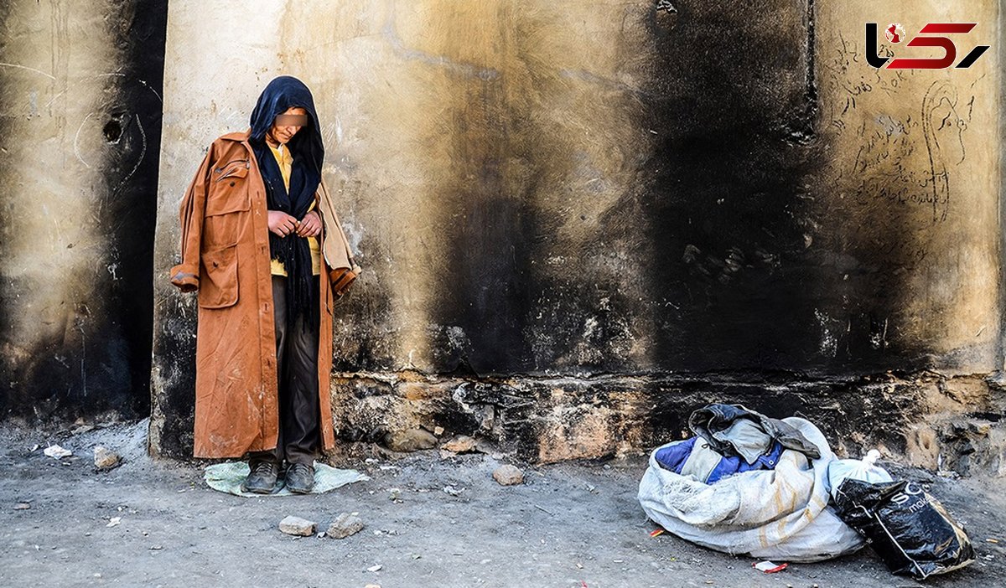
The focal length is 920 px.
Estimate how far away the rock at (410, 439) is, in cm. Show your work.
Edge pixels: (385, 445), (436, 437)
Real span ~ 24.0 cm
Span in pixels = sqrt((436 - 385)**2 + (445 - 437)**2) = 52 px
Depth = focal length * real span / span in pixels = 920 * 24.0 / 52 = 424.6 cm
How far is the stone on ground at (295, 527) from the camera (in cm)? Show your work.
Edge pixels: (278, 523), (316, 531)
Real span ~ 13.7 cm
Span in pixels = sqrt((316 - 278)**2 + (531 - 523)**2) = 39 px
Depth = focal length * real span / span in pixels = 920 * 13.7 / 39 = 323.2 cm
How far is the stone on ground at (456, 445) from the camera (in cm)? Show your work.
Edge pixels: (440, 446), (476, 444)
Real span ~ 16.9 cm
Span in pixels = sqrt((476 - 440)**2 + (446 - 444)**2) = 36 px
Depth = focal length * real span / span in pixels = 920 * 16.9 / 36 = 431.9 cm
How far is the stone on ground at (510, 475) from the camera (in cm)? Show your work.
Edge pixels: (492, 475), (524, 475)
Real span ~ 14.0 cm
Span in pixels = 524 - 492 = 32 px
Depth = focal length * real span / span in pixels = 920 * 14.0 / 32 = 402.5 cm
